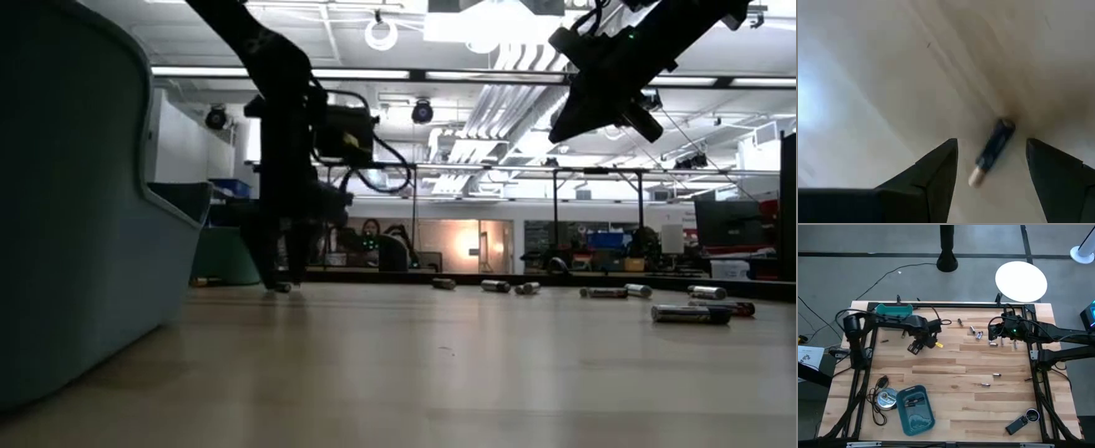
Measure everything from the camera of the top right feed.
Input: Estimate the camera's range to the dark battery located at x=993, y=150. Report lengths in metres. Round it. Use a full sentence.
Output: The camera depth at the dark battery located at x=993, y=150 is 0.11m.
